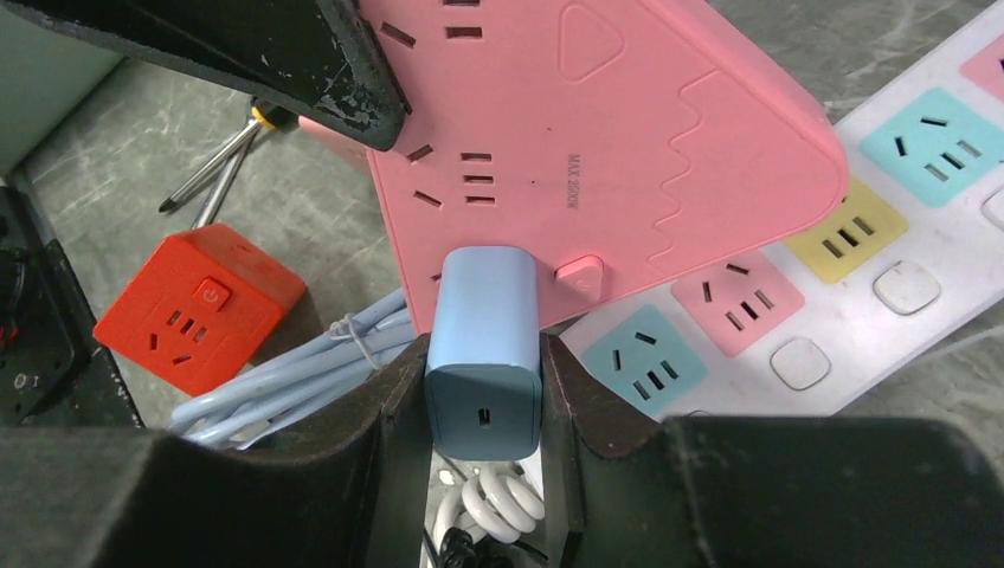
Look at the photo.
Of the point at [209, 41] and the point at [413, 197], the point at [413, 197] is lower.
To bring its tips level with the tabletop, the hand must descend 89 millimeters.
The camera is 227 millimeters above the tabletop.
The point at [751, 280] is 30 millimeters above the tabletop.
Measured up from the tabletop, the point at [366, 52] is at 154 millimeters.
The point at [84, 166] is 0 millimeters above the tabletop.
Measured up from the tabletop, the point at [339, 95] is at 149 millimeters.
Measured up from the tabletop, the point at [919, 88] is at 30 millimeters.
